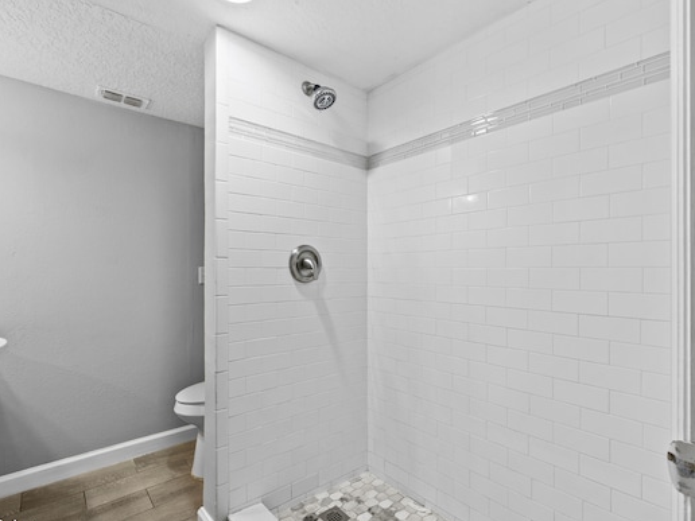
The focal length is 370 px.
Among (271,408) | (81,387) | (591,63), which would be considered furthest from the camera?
(81,387)

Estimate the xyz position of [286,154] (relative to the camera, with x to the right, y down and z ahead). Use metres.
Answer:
(-0.31, -0.53, 1.83)

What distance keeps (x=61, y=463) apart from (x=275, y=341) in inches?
58.3

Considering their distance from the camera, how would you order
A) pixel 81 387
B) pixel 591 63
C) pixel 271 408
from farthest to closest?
pixel 81 387 → pixel 271 408 → pixel 591 63

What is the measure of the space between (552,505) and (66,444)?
96.4 inches

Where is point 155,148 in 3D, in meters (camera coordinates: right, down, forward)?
(-1.29, -0.75, 2.39)

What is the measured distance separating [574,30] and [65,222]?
2618 mm

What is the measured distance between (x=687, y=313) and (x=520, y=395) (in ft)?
3.84

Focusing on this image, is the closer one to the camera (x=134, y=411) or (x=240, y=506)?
(x=240, y=506)

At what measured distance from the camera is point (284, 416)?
1.79m

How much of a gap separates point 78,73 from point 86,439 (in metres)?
2.07

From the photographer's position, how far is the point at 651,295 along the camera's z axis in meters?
1.26

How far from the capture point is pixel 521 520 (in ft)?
5.03

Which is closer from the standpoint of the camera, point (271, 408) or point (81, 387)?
point (271, 408)

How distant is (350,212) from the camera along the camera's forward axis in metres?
2.11

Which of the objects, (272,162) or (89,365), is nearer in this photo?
(272,162)

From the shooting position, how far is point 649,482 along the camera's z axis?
1.26 m

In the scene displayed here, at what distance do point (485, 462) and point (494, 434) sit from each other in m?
0.14

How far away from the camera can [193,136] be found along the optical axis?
2568mm

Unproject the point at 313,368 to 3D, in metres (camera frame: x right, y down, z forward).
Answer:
(-0.19, 0.56, 1.90)

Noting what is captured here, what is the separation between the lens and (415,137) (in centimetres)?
195

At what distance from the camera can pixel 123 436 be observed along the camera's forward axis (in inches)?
86.5

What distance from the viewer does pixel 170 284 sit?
8.00 feet
